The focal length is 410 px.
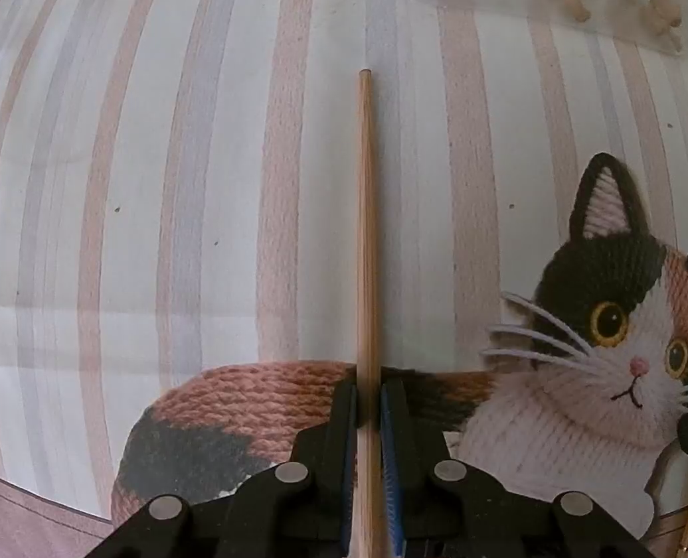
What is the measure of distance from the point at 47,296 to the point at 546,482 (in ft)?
0.66

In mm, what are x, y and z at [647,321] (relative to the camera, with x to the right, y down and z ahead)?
(110, 15, 118)

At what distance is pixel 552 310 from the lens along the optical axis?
0.12 meters

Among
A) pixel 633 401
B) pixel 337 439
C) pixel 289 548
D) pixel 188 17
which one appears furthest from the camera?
pixel 188 17

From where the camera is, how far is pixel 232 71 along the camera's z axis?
0.13 metres

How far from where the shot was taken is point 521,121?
12.6 cm

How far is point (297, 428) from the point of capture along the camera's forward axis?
0.12 meters

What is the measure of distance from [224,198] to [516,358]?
109 millimetres

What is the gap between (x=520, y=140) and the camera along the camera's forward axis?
125 mm

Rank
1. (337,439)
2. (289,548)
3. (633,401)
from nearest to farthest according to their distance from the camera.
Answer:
(289,548), (337,439), (633,401)

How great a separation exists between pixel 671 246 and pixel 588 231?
41mm

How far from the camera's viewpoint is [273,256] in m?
0.13

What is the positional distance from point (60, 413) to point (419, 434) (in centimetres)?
14.1

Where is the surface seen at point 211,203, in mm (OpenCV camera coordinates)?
(-45, -25, 131)

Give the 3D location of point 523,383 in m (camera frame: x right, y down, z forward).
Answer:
(0.058, 0.034, 0.120)

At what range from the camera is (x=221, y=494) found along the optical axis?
0.12m

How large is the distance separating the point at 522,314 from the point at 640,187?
0.234ft

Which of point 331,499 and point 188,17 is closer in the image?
point 331,499

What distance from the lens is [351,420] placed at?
10.0 centimetres

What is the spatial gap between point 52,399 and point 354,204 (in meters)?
0.14

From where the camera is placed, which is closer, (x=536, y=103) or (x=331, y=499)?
(x=331, y=499)

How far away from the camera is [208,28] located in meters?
0.14
